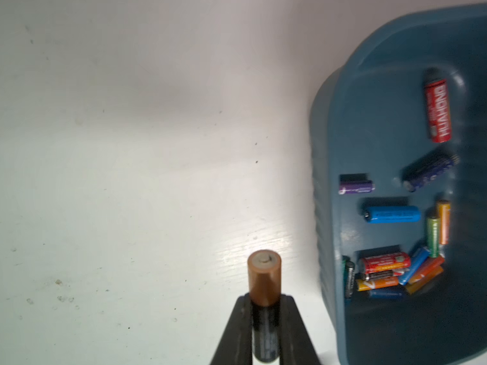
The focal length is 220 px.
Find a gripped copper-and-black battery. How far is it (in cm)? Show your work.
Position in the image: (265, 274)
Edge pixels: (264, 250), (264, 362)
Size in the image = 362 - 250 = 112 px
Actual size ≈ 4.4 cm
Distance = focal length · actual size / size in the image = 220 · 4.4 / 112 = 8.6 cm
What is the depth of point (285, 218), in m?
0.19
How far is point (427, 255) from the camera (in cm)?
21.7
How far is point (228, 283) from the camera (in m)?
0.20
